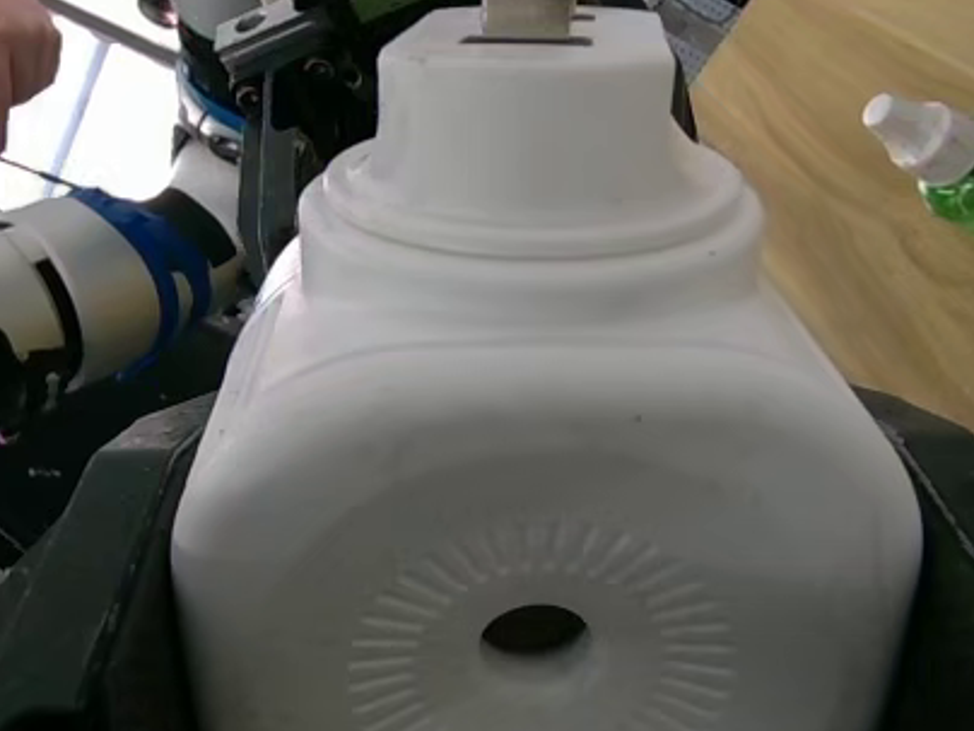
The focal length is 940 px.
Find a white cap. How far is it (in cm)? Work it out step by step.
Position in the image: (936, 143)
Edges: (906, 170), (937, 101)
Apparent span = sqrt((937 - 906)**2 + (170 - 101)**2) = 76 px
Actual span ~ 2.5 cm
Depth = focal length * actual span / apparent span = 940 * 2.5 / 76 = 30.9 cm
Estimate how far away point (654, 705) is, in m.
0.074
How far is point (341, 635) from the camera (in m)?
0.070
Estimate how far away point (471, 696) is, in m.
0.075
